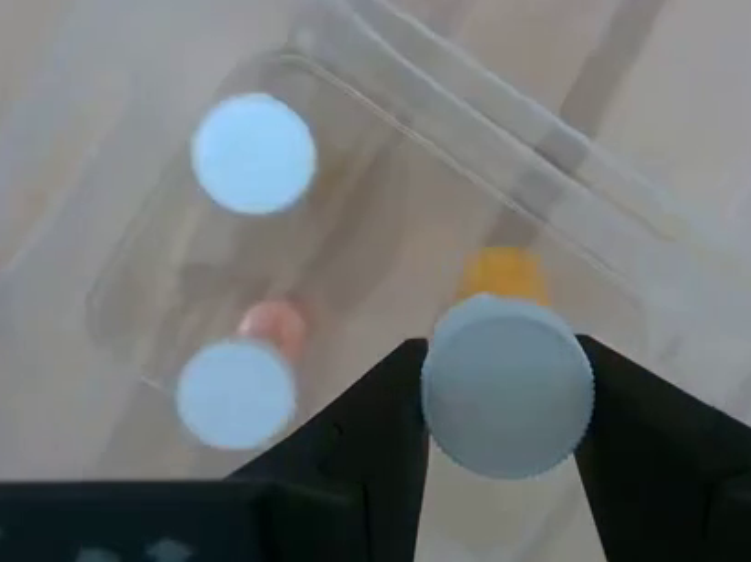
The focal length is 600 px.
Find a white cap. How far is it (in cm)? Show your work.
Pixel: (510, 381)
Endpoints: (507, 299), (507, 478)
Apparent size = 478 - 299 = 179 px
Real size ≈ 2.6 cm
Depth = focal length * real size / apparent size = 600 * 2.6 / 179 = 8.7 cm
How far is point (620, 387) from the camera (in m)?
0.082
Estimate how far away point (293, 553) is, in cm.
4.2
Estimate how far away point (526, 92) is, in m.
0.203
